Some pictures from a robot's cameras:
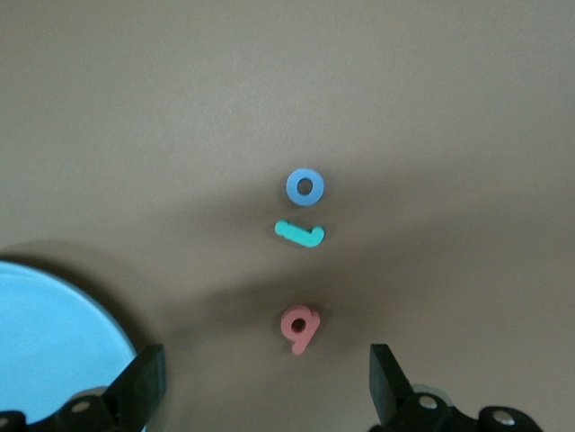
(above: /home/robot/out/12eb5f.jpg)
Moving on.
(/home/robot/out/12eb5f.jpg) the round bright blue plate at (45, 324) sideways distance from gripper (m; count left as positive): 0.16
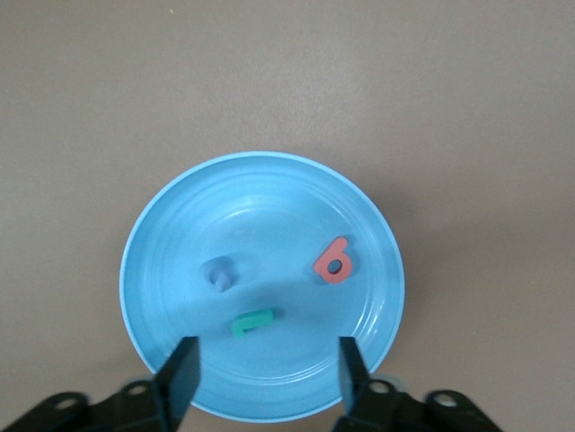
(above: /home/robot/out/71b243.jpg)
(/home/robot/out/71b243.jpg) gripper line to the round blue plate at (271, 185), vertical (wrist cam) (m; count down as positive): -0.08
